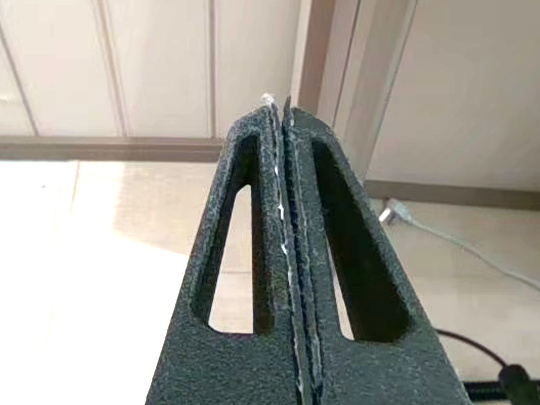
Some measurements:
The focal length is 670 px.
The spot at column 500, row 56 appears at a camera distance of 28.1 inches.
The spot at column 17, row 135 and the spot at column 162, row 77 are 9.7 inches apart.
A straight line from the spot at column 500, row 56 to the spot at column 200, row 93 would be 13.8 inches long.
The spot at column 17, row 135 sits 35.1 inches from the camera.
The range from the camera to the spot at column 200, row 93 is 32.4 inches.
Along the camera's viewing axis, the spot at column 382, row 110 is 31.2 inches out.
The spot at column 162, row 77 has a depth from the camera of 31.4 inches.
